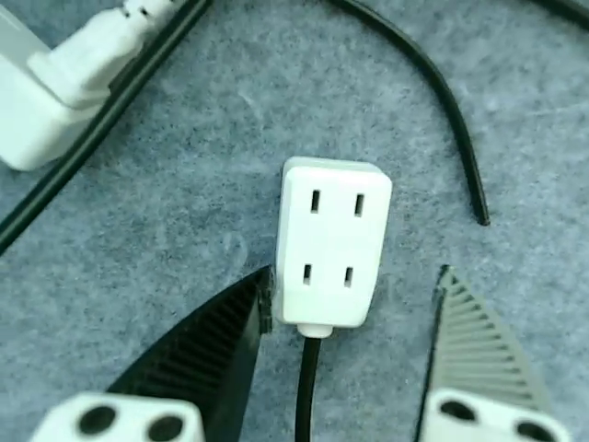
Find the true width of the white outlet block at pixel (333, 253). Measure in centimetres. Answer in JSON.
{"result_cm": 3}

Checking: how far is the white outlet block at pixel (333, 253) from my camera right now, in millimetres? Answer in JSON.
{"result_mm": 114}

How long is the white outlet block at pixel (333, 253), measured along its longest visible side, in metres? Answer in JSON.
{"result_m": 0.05}

